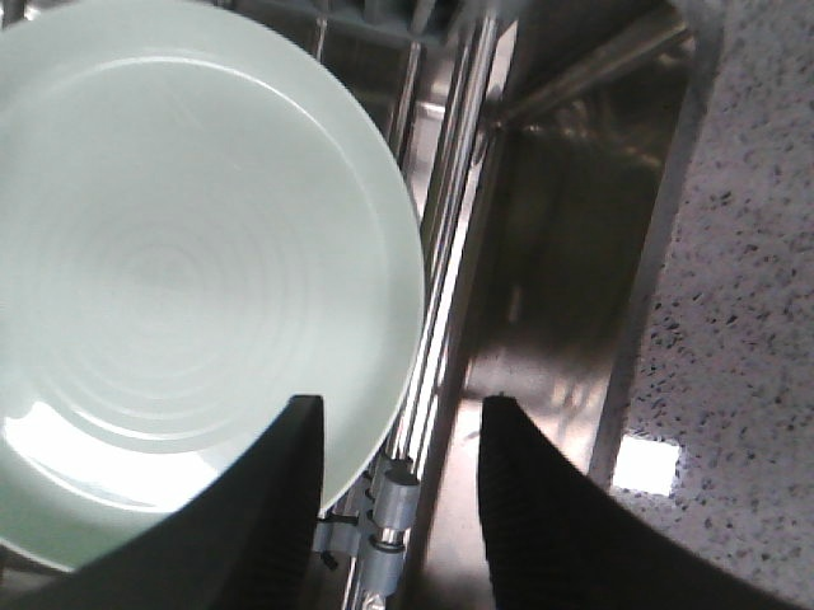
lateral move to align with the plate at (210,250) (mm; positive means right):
-66
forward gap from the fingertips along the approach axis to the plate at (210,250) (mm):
105
